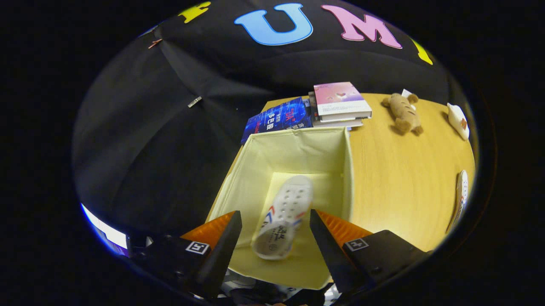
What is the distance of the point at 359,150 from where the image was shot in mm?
353

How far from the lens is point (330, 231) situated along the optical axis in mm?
94

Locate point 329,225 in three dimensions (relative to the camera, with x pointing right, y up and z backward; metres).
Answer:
(0.048, -0.069, -0.104)

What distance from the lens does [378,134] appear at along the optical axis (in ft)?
1.167

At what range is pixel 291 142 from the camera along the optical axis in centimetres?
27.4

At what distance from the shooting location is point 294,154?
30.8 centimetres

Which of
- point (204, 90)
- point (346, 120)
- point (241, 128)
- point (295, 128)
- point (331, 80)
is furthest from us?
point (241, 128)

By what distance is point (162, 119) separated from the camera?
1.847 ft

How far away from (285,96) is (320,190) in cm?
64.1

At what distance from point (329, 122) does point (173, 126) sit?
795mm

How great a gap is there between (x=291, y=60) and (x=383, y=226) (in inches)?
30.94

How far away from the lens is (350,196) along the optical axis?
146mm

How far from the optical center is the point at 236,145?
1065 mm

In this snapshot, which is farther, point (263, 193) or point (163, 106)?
point (163, 106)

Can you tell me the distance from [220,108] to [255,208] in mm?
804

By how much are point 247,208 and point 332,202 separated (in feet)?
0.617

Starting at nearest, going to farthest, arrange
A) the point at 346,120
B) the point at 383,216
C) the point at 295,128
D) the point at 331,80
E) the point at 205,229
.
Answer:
1. the point at 205,229
2. the point at 383,216
3. the point at 346,120
4. the point at 295,128
5. the point at 331,80

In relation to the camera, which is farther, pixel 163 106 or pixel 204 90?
pixel 204 90

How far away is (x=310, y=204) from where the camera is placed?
0.295 metres

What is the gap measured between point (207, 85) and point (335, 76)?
740 millimetres

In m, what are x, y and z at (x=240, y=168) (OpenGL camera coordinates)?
(-0.064, -0.022, -0.248)

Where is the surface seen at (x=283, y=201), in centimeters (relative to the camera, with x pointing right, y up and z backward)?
(1.7, -11.1, -29.8)

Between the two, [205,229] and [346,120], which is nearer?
[205,229]
